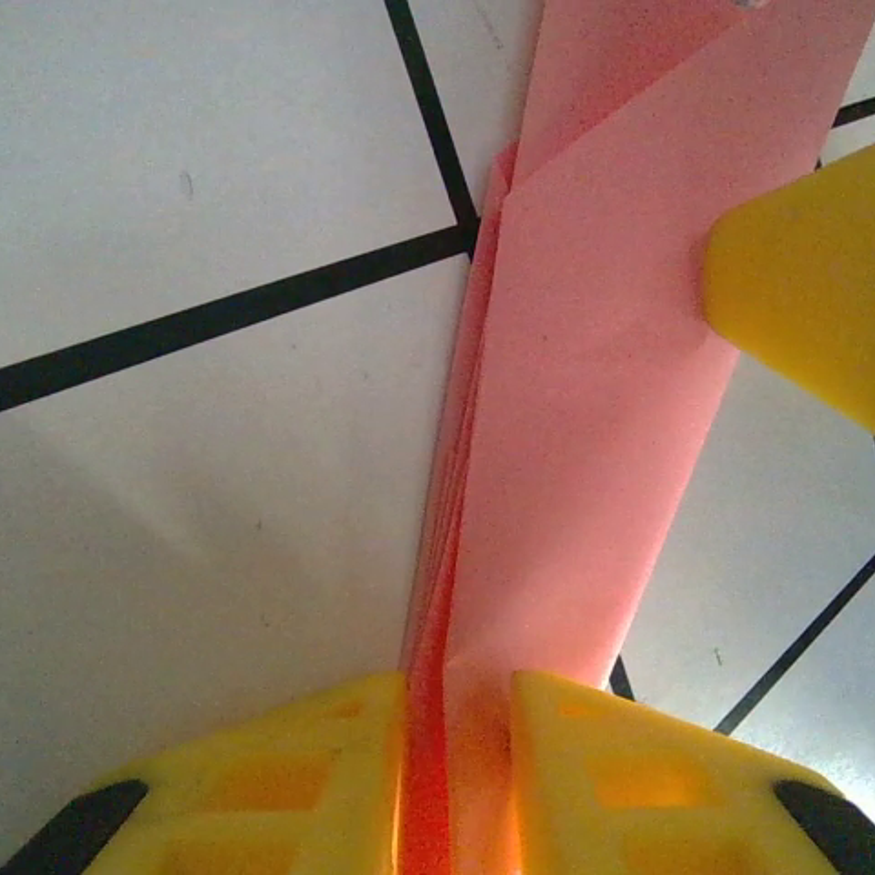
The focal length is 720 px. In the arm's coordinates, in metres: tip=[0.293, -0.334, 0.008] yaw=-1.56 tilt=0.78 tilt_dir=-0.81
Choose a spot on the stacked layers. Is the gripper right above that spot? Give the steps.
Stacked layers: at (595, 365)
Where the gripper would land: (456, 704)
Error right in the picture: about 0.021 m
Error up in the picture: about 0.045 m
Picture right, in the arm's axes = (cos(yaw), sin(yaw)) = (cos(-1.56), sin(-1.56)) = (0.011, -1.000)
Picture up, in the arm's axes = (-sin(yaw), cos(yaw)) = (1.000, 0.011)
Move = error right * picture right + error up * picture up = 0.021 * (0.011, -1.000) + 0.045 * (1.000, 0.011) = (0.045, -0.021) m
Goal = tip + move = (0.293, -0.334) + (0.045, -0.021) = (0.338, -0.355) m
Distance to move = sqrt(0.045^2 + (-0.021)^2) = 0.050 m
Lined up (within 0.02 m)? 0.050 >= 0.02, so no
